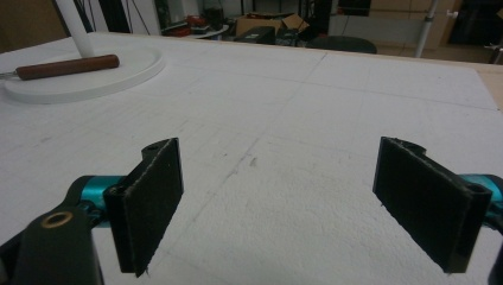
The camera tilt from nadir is 55°.
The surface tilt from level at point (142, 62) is 1°.
